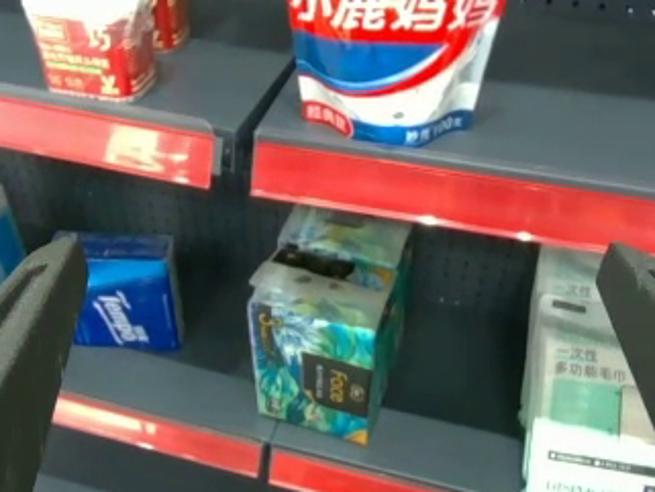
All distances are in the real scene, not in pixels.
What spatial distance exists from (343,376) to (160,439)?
0.231 m

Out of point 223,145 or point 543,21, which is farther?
point 543,21

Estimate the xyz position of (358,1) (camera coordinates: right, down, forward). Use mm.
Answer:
(19, -152, 430)

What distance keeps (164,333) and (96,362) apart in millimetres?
91

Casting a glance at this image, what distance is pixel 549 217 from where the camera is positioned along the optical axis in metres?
0.451

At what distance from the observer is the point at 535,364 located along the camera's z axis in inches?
28.23

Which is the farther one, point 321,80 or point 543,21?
point 543,21

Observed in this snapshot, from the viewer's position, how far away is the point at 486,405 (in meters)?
0.775

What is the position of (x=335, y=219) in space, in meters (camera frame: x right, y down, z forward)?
(0.008, -0.027, 0.726)

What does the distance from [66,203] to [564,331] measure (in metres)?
0.693

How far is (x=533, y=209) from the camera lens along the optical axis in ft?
1.482

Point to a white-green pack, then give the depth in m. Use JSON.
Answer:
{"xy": [605, 405], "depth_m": 0.687}

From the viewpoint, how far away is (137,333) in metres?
0.785

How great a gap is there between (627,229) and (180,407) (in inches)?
19.92

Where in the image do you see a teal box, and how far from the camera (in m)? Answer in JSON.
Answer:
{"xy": [329, 323], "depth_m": 0.617}

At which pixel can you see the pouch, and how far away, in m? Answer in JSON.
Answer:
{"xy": [390, 17], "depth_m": 0.433}

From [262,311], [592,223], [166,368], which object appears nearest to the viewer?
[592,223]

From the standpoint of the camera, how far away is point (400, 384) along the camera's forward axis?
788mm

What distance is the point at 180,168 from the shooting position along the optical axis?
484 millimetres

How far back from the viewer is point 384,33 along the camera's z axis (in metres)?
0.437
